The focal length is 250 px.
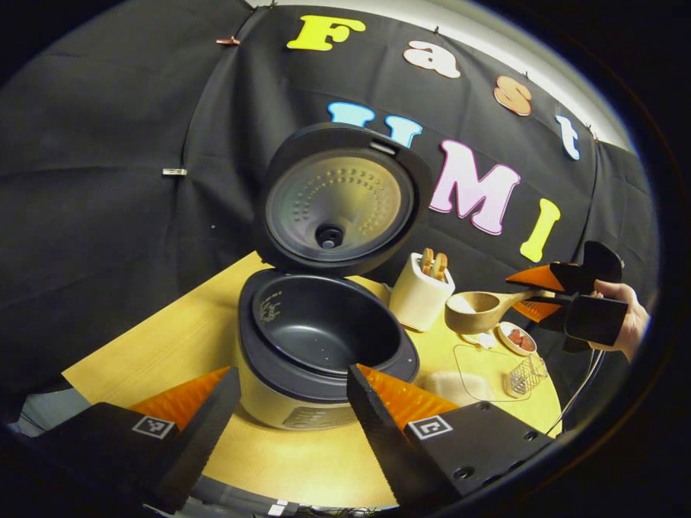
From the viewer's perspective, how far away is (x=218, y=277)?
21.19 inches

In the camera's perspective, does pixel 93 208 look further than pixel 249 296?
Yes

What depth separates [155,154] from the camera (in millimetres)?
540

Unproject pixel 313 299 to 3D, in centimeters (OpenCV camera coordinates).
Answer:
(-5.1, 7.6, 39.4)

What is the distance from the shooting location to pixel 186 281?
0.820 metres

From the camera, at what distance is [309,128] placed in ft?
0.735

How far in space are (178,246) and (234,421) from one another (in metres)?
0.804

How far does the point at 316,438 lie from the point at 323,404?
0.136 metres

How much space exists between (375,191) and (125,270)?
81.5 cm

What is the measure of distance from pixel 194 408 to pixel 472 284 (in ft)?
3.245

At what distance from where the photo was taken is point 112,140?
351 millimetres

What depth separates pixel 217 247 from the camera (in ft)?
2.802

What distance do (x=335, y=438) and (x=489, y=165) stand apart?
994 mm

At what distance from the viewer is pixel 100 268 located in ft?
1.485

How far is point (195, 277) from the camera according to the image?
838 mm

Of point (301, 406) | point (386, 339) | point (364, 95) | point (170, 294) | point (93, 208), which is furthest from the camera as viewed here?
point (170, 294)

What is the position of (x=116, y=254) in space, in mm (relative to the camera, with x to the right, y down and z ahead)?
(-705, -18, 506)

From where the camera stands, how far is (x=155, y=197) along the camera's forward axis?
61.3 centimetres

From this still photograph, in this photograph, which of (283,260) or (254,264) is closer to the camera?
(283,260)

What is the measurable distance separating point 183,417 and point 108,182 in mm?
752

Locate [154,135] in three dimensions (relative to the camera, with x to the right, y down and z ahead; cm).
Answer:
(-57.9, -46.5, 49.5)

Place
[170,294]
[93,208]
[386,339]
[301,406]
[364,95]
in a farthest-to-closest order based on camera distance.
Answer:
[170,294]
[364,95]
[93,208]
[386,339]
[301,406]

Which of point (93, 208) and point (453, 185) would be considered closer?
point (93, 208)
